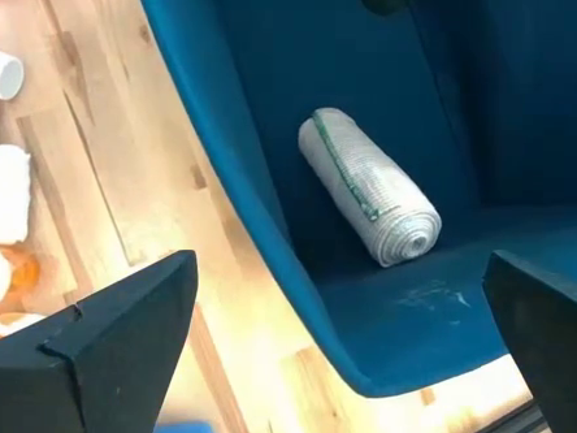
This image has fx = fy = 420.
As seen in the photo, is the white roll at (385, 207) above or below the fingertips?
above
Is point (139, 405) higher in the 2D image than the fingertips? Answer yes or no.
no
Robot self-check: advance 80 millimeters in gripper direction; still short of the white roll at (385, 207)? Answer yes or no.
yes
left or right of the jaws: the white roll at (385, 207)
right
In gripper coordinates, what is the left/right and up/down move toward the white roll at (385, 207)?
right by 39 millimeters; down by 49 millimeters
